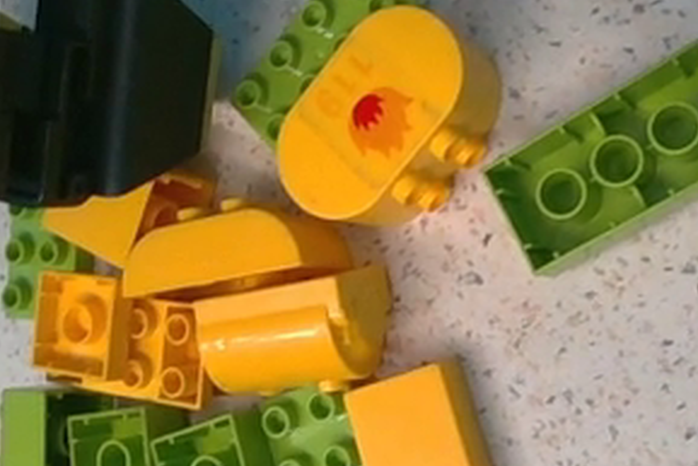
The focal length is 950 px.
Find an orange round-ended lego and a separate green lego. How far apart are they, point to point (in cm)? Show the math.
Orange round-ended lego: at (385, 121), depth ~ 25.2 cm
Separate green lego: at (624, 155), depth ~ 23.9 cm
Gap in the image plane ~ 6.1 cm
Depth gap = 25.2 - 23.9 = 1.3 cm
Straight-line distance = sqrt(gap in the image plane**2 + depth gap**2) = sqrt(6.1**2 + 1.3**2) = 6.2 cm
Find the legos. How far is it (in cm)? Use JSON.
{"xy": [307, 322], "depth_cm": 25.5}
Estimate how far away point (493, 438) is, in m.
0.264
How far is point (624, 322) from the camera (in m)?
0.251
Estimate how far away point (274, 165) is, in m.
0.303
